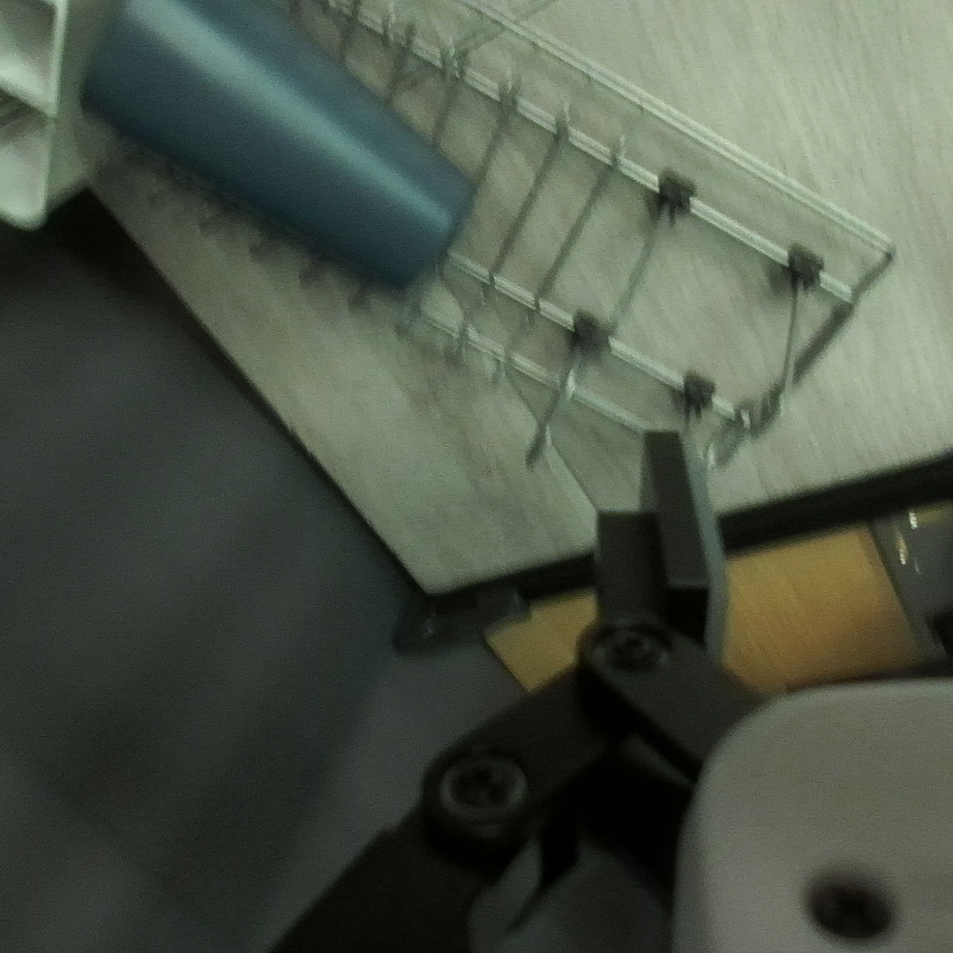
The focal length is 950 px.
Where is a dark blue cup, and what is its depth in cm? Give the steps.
Pixel: (267, 127)
Edges: (238, 202), (328, 55)
Span in the image = sqrt((328 - 238)^2 + (202 - 55)^2) = 172 px
True span: about 7.0 cm
Distance from the camera = focal length * true span / span in the image = 950 * 7.0 / 172 = 38.7 cm
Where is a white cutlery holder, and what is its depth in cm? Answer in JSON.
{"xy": [3, 121], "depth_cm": 37.3}
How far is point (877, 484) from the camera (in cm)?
52.2
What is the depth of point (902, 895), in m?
0.067
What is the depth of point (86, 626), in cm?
48.3
